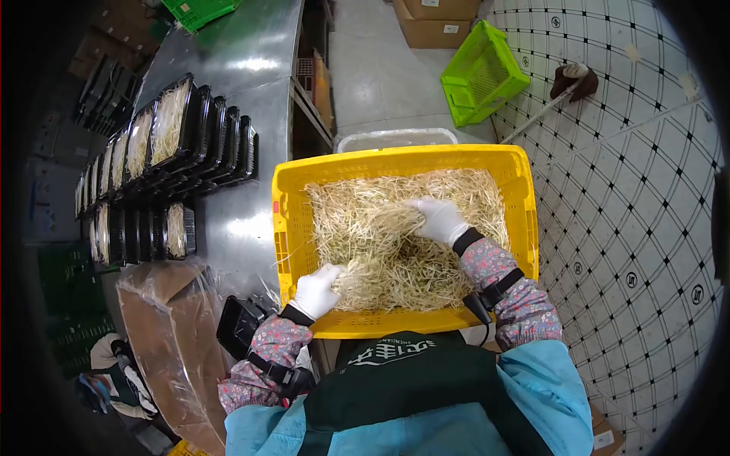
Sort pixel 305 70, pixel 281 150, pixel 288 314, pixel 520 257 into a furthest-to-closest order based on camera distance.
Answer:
1. pixel 305 70
2. pixel 281 150
3. pixel 520 257
4. pixel 288 314

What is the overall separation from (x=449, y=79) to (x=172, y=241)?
175.2 cm

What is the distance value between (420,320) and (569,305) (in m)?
0.919

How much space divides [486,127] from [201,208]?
1.579m

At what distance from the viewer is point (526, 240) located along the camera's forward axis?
447 mm

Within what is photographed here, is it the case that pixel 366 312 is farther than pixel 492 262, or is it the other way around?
pixel 366 312

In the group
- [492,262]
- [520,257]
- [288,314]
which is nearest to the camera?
[492,262]

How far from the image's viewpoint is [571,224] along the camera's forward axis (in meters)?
0.763

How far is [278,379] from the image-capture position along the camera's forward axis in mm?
327

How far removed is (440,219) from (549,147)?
851mm

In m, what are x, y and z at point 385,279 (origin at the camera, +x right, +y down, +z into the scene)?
(0.031, 0.144, 0.607)

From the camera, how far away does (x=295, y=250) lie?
49.8cm

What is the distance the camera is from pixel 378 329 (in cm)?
48.2

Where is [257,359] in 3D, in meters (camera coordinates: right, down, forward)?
(-0.206, 0.239, 0.327)

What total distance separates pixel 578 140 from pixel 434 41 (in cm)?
119.4

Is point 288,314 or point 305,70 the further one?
point 305,70

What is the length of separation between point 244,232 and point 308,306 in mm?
308

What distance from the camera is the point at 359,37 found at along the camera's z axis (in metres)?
1.387

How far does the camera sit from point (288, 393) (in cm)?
32.6

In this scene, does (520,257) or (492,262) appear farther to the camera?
(520,257)

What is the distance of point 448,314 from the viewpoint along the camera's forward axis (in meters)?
0.511

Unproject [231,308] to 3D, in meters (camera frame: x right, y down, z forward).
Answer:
(-0.445, 0.259, 0.598)

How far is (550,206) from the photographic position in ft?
2.972
